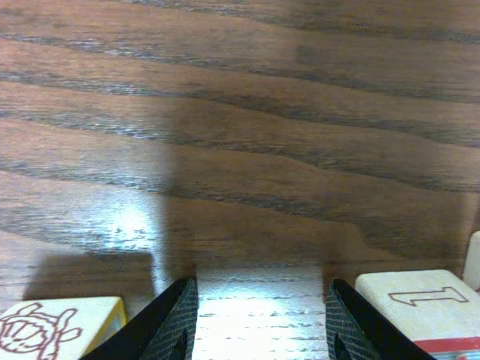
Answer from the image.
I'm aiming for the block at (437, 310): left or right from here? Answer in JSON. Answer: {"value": "right"}
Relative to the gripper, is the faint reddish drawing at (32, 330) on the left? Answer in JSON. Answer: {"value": true}
